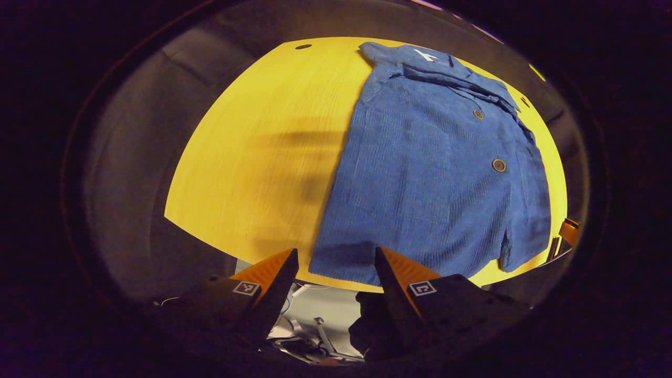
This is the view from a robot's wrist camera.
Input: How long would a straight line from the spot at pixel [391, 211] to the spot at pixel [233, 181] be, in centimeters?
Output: 20.0 centimeters
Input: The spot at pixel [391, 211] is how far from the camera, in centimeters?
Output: 16.9 centimeters
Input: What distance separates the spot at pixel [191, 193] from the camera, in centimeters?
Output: 19.1 centimeters
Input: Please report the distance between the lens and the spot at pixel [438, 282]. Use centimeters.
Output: 7.2 centimeters
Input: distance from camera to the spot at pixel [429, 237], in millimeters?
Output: 158 millimeters
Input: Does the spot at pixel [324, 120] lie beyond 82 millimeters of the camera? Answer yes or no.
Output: yes
